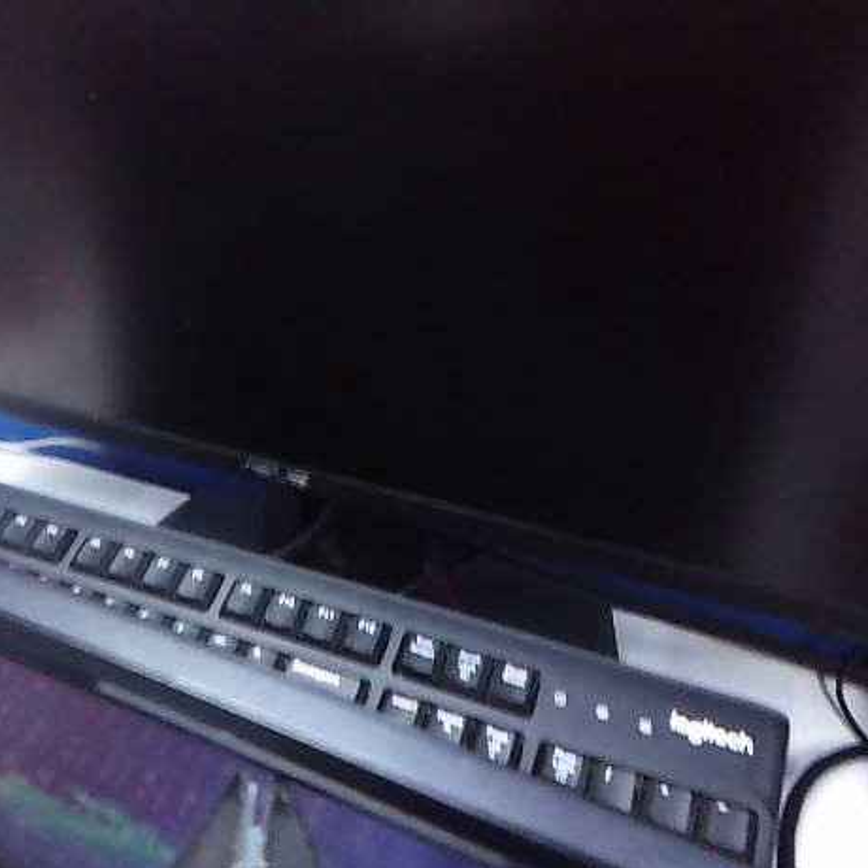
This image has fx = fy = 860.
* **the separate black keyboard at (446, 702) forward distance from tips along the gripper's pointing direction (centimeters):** 18
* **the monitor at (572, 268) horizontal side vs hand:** right
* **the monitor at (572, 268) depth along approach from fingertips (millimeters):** 162
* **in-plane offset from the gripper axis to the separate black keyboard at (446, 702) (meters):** right by 0.05 and down by 0.18
